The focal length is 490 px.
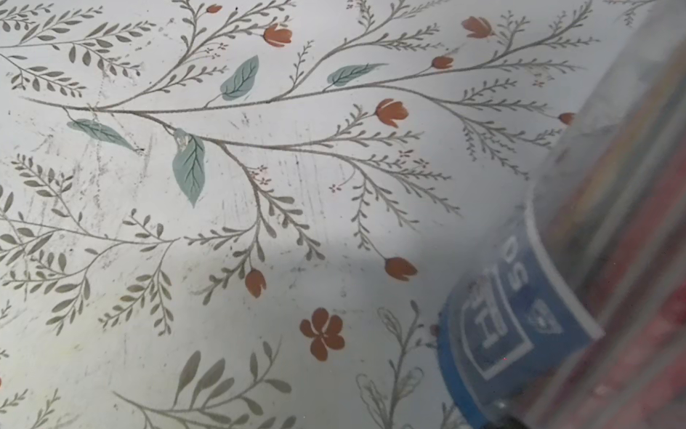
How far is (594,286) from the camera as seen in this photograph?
0.113m

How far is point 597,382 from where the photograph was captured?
12.7 centimetres

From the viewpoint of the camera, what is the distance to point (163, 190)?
206mm

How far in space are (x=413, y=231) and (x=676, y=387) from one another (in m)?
0.107

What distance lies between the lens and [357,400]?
17.9cm

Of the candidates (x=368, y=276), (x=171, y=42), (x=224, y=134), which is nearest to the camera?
(x=368, y=276)

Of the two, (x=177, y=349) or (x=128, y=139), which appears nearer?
(x=177, y=349)

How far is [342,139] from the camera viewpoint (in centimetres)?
23.0

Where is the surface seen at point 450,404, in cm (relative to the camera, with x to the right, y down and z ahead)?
(3.4, 5.9, 18.4)

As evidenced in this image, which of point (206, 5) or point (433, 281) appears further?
point (206, 5)

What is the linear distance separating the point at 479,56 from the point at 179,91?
0.155m

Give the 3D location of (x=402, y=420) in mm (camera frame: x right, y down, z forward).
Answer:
(17, 64, 179)

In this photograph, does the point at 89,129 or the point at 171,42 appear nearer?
the point at 89,129

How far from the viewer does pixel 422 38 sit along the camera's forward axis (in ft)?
0.874

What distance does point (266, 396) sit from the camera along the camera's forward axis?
6.88 inches

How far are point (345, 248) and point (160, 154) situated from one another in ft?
0.305

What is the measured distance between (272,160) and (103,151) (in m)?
0.079

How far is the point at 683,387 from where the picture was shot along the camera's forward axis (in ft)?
0.376

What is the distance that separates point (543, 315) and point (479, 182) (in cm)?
11.0

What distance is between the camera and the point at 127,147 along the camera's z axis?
0.701 ft

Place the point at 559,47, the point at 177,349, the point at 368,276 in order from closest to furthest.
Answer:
the point at 177,349, the point at 368,276, the point at 559,47

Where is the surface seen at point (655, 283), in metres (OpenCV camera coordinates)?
(0.056, 0.011, 0.105)

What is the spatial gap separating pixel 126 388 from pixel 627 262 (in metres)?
0.152
